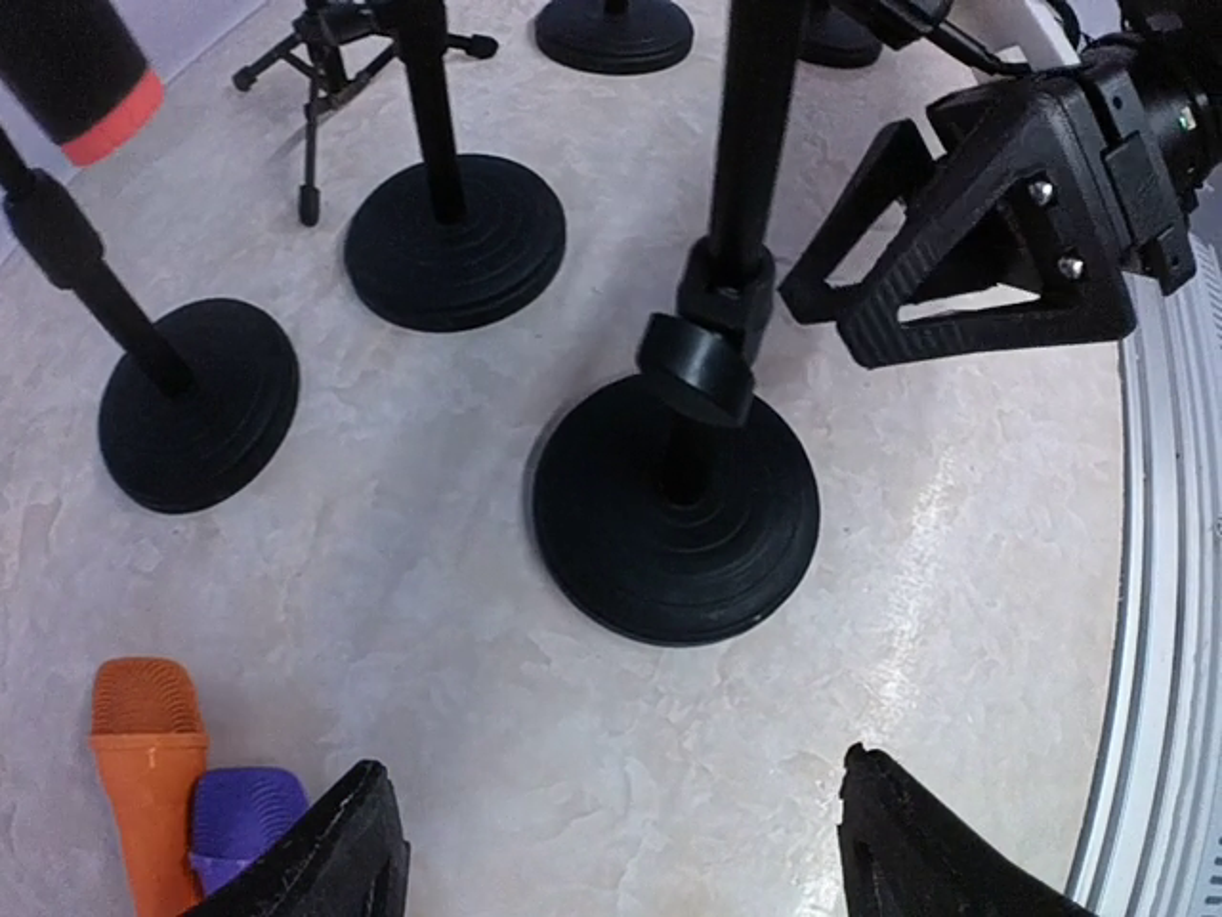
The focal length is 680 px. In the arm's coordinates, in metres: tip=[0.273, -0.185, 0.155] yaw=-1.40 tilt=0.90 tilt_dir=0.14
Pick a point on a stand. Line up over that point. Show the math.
Stand: at (201, 392)
Where the gripper would land: (606, 774)
Offset right in the picture ≈ -0.180 m
Offset up in the picture ≈ 0.149 m
Picture right, in the arm's axes = (cos(yaw), sin(yaw)) = (cos(-1.40), sin(-1.40)) = (0.170, -0.985)
Picture up, in the arm's axes = (-sin(yaw), cos(yaw)) = (0.985, 0.170)
Move = offset right · picture right + offset up · picture up = -0.180 · (0.170, -0.985) + 0.149 · (0.985, 0.170) = (0.116, 0.203) m
New position = tip + move = (0.273, -0.185) + (0.116, 0.203) = (0.389, 0.018) m
Distance to move = √(0.116² + 0.203²) = 0.234 m
Lined up before moving (within 0.02 m)? 0.234 ≥ 0.02, so no
